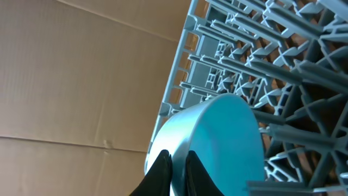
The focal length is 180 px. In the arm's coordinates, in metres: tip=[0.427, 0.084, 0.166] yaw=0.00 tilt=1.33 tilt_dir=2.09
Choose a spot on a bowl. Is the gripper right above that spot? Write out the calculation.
Bowl: pixel (223, 137)
Where the gripper would land: (336, 178)
Error right in the picture ≈ -0.028 m
Error up in the picture ≈ 0.031 m
Picture right, in the arm's axes = (cos(yaw), sin(yaw)) = (cos(0.00), sin(0.00)) = (1.000, 0.000)
Picture up, in the arm's axes = (-sin(yaw), cos(yaw)) = (0.000, 1.000)
Move = error right × picture right + error up × picture up = -0.028 × (1.000, 0.000) + 0.031 × (0.000, 1.000) = (-0.028, 0.031) m
New position = tip + move = (0.427, 0.084) + (-0.028, 0.031) = (0.399, 0.115) m
Length of the move = √((-0.028)² + 0.031²) = 0.042 m
Lined up (within 0.02 m)? 0.042 ≥ 0.02, so no
